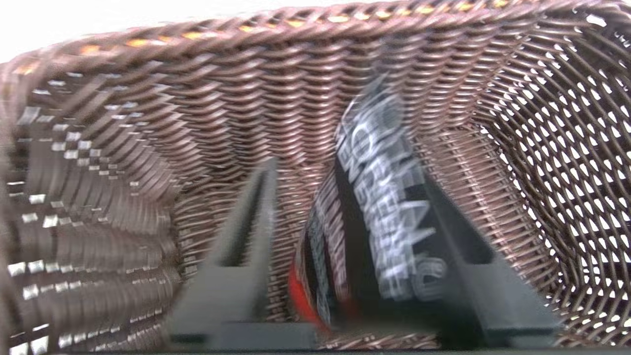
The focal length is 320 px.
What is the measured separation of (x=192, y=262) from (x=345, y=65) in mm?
137

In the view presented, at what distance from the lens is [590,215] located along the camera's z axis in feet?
0.622

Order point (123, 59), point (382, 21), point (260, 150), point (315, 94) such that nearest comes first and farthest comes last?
point (123, 59)
point (382, 21)
point (315, 94)
point (260, 150)

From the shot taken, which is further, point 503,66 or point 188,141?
point 503,66

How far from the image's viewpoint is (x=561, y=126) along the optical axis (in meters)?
0.198

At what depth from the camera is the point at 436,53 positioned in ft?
0.554

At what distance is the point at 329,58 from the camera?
0.150 m

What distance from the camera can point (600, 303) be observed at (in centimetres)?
18.1

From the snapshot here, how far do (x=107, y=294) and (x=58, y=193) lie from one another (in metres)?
0.044

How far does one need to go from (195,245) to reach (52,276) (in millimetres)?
82

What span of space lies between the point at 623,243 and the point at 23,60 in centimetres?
29.7

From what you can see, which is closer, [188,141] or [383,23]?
[383,23]

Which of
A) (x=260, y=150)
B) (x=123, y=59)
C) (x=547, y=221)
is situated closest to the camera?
(x=123, y=59)

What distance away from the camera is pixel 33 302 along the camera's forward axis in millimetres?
99

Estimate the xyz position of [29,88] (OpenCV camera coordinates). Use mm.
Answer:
(-101, -32, 112)

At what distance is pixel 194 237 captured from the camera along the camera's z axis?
0.188m

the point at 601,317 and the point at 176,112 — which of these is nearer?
the point at 176,112

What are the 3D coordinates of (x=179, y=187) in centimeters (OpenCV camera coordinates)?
(-8.3, 0.5, 19.3)

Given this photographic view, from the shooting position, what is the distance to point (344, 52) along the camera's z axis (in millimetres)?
149

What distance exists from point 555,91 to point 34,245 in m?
0.274

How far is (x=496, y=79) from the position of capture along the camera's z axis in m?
0.203

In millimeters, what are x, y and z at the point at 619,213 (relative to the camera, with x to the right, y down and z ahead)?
(171, 19, 177)

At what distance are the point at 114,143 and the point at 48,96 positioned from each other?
3.2 cm
